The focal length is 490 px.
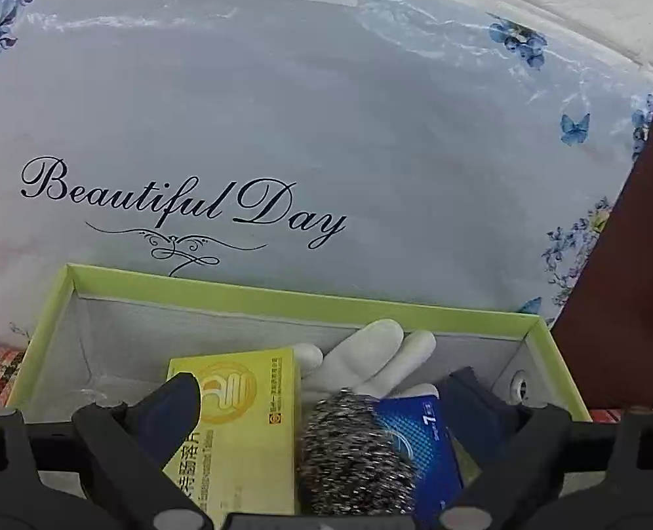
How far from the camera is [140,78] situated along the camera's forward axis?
195 millimetres

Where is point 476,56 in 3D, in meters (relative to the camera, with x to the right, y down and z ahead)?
(0.068, -0.094, 0.199)

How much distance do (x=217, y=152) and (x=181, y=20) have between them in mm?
65

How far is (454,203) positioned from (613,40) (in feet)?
0.44

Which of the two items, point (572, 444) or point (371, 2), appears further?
point (371, 2)

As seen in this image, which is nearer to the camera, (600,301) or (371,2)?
(371,2)

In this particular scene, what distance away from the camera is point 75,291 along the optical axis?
0.771 feet

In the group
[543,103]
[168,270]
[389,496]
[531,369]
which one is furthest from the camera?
[531,369]

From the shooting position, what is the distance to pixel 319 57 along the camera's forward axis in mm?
197

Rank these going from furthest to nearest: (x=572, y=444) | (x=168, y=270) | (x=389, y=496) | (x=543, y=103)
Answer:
1. (x=168, y=270)
2. (x=543, y=103)
3. (x=389, y=496)
4. (x=572, y=444)

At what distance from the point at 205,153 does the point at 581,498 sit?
0.20 meters

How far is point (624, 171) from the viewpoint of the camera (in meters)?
0.23

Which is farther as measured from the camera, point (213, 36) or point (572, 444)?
point (213, 36)

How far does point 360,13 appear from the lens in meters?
0.19

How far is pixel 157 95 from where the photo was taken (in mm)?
201

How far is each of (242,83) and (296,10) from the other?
40 mm

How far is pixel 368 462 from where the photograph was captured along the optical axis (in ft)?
0.61

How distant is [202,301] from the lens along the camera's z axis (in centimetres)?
24.8

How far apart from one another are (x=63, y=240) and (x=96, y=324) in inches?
1.97

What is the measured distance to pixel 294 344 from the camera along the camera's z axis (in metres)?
0.27

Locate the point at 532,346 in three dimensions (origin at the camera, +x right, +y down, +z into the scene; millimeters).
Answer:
(128, 51, 280)

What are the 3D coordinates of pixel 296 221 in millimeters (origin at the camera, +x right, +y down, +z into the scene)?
(-15, -22, 243)

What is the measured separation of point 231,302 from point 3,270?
0.490 ft
